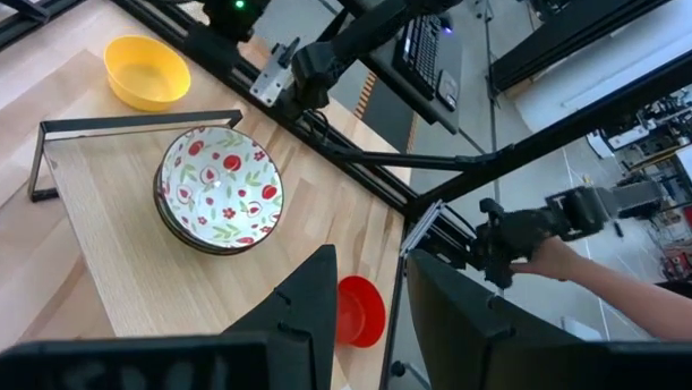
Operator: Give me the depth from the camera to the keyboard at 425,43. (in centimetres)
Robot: Its depth is about 109.4 cm.
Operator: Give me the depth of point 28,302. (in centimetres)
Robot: Close to 39.0 cm.
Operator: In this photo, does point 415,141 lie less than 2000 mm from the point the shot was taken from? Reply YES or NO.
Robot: NO
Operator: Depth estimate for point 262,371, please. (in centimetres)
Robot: Depth: 3.6 cm.
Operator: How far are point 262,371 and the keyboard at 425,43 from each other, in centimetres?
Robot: The distance is about 118.3 cm.
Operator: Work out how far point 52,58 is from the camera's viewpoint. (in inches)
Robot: It's 20.0 in away.
